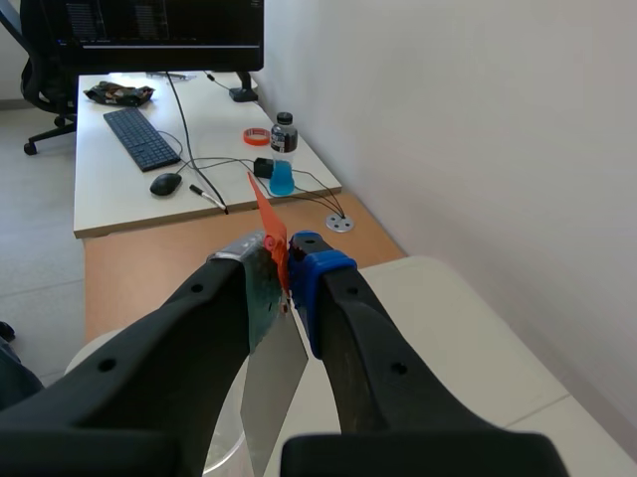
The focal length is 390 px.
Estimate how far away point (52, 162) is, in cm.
223.5
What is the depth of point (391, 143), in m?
0.912
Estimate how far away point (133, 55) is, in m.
1.156
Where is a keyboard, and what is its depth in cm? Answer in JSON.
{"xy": [135, 133], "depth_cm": 120.8}
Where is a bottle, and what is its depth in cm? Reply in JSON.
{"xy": [284, 138], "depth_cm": 95.5}
